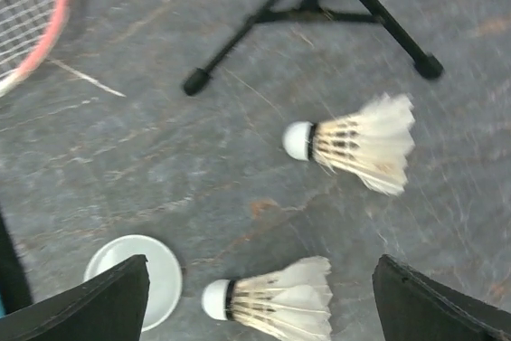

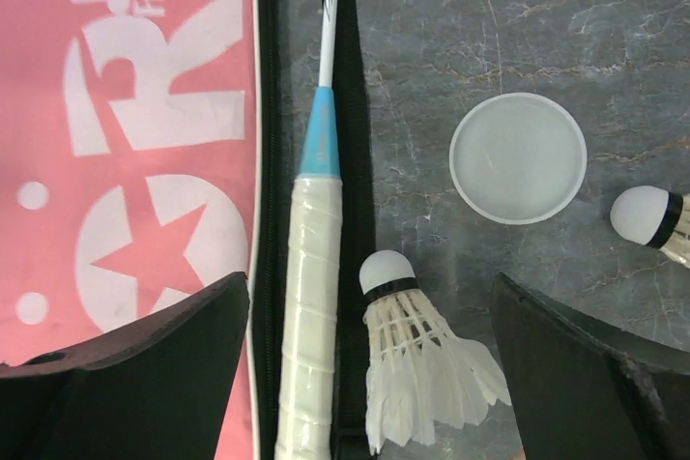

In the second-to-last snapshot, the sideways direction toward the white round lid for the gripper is left.
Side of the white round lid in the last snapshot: right.
